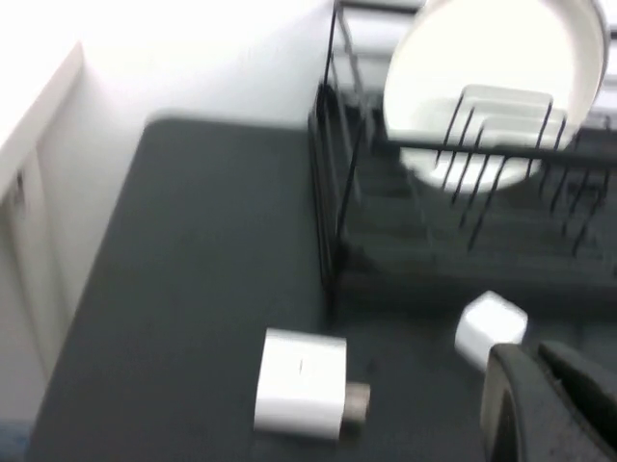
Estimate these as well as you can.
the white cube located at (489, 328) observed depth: 16.6 inches
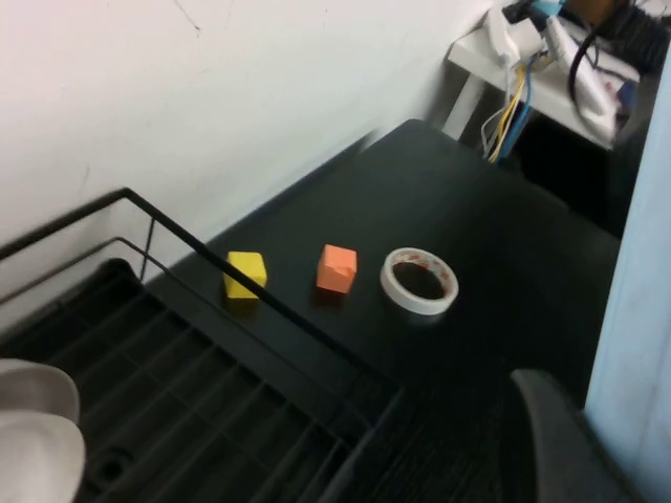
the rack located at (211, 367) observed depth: 24.4 inches
